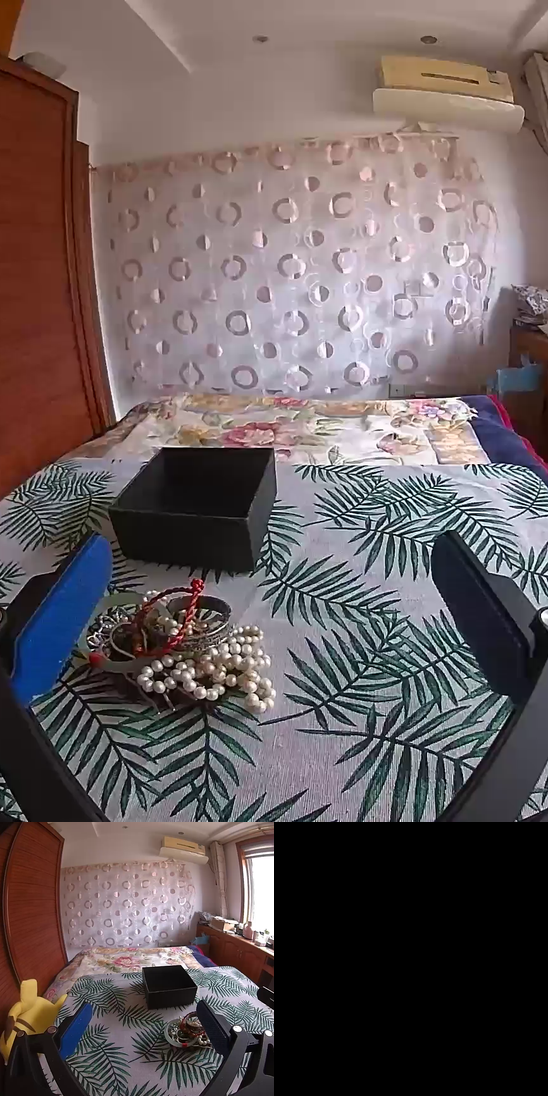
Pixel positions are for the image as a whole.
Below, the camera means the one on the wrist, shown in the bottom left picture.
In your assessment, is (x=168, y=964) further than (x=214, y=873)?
No

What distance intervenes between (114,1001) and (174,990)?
0.17 m

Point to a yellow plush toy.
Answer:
(25, 1016)

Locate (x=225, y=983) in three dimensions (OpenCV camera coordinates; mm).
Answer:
(317, 86, 380)

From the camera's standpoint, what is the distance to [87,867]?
1664mm

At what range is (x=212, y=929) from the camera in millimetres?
1744

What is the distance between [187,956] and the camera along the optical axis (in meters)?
1.33

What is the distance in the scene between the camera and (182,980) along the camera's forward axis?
38.4 cm

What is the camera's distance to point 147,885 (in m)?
1.89

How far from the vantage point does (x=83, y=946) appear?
7.133 ft

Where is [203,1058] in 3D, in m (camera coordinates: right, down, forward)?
(0.123, 0.187, 0.166)

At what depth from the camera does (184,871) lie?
5.889 ft

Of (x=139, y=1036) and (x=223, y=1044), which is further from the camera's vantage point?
(x=139, y=1036)

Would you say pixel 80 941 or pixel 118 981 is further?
pixel 80 941

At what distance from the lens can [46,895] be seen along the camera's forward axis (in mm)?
824

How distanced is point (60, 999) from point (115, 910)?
1.72m

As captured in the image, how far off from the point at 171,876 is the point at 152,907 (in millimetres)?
645

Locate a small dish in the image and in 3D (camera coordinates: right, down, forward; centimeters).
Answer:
(171,1035), at (6.5, 14.7, 21.3)

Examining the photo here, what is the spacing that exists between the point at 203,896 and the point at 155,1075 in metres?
2.58
